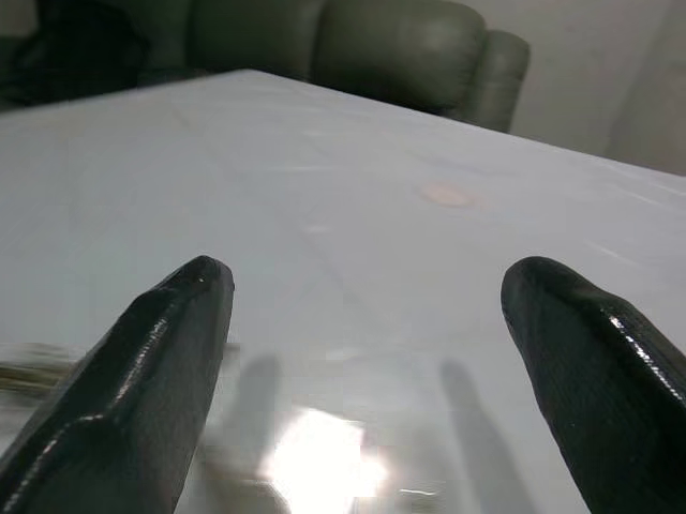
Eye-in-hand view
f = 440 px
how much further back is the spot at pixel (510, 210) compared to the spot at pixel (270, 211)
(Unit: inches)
approx. 3.6 inches
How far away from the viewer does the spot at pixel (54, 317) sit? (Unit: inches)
approx. 6.5 inches
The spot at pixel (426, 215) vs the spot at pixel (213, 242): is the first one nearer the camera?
no
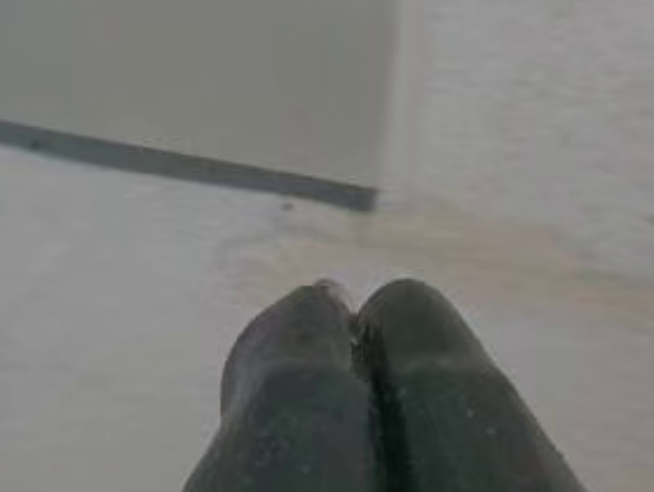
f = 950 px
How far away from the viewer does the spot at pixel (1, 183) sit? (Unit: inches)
approx. 15.8 inches
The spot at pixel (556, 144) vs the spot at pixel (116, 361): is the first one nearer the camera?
yes
